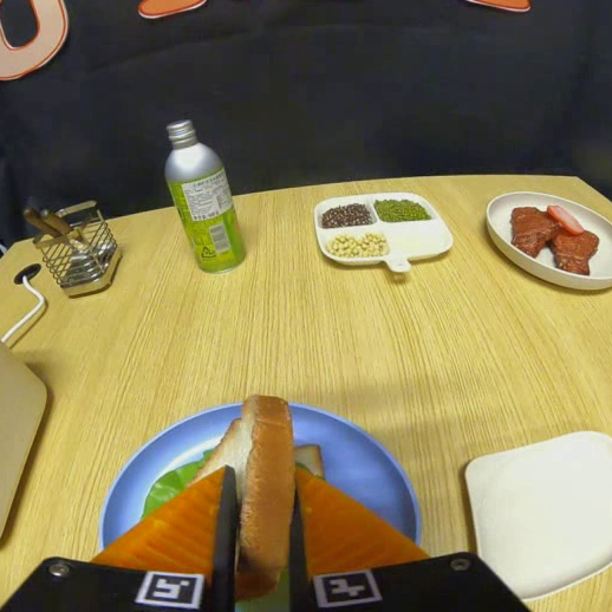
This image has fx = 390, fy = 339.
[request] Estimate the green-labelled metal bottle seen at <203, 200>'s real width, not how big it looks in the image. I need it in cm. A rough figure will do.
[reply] Maybe 6 centimeters.
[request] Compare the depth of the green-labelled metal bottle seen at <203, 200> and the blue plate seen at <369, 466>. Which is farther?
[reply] It's the green-labelled metal bottle.
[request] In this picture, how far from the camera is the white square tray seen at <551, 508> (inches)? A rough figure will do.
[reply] Maybe 7 inches.
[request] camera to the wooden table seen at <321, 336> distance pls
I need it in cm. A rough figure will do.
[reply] 35 centimeters.
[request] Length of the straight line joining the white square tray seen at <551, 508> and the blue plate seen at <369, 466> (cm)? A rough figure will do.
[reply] About 14 centimeters, straight-line.
